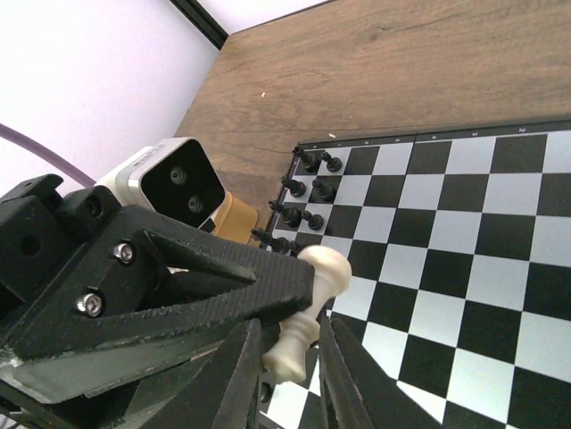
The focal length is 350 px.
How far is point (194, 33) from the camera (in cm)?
73.1
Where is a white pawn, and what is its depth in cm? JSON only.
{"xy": [284, 359], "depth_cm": 8.7}
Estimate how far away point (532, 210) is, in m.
0.226
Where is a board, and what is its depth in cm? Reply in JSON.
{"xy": [449, 222], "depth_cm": 25.7}
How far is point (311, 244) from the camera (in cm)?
32.7
